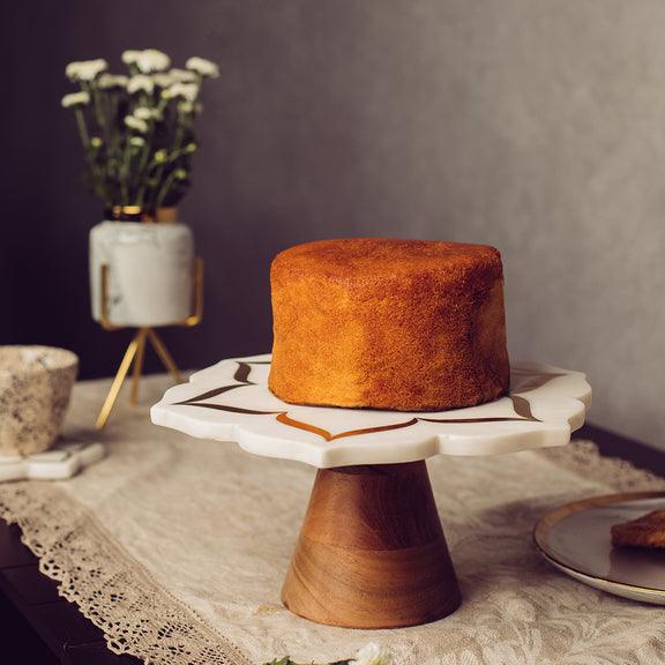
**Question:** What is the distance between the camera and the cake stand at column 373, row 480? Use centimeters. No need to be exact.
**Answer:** 120 cm.

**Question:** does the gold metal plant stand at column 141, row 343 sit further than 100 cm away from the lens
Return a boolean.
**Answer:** True

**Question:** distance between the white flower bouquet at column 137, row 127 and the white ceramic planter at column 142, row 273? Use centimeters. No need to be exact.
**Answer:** 14 cm.

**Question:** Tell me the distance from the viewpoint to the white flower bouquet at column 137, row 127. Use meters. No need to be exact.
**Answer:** 1.70 m.

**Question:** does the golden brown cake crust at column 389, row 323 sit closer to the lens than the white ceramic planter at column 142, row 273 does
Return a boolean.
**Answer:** True

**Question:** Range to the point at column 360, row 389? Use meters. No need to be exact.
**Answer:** 1.18 m.

